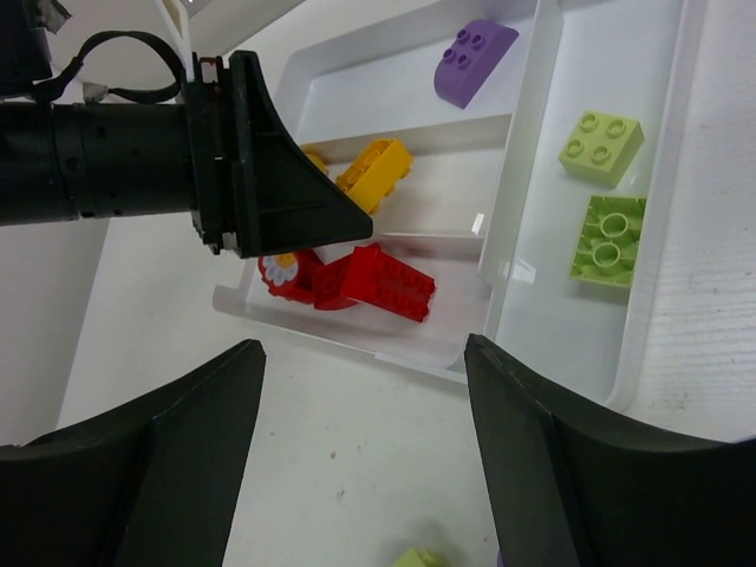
Reading this image like a line of English text, which would you reach first, the lime green brick @ x=603, y=147 or the red lego @ x=379, y=280?
Answer:
The red lego.
Should I advise someone starting from the red lego @ x=379, y=280 to search to the right in the image for the lime green brick @ x=603, y=147?
Answer:
Yes.
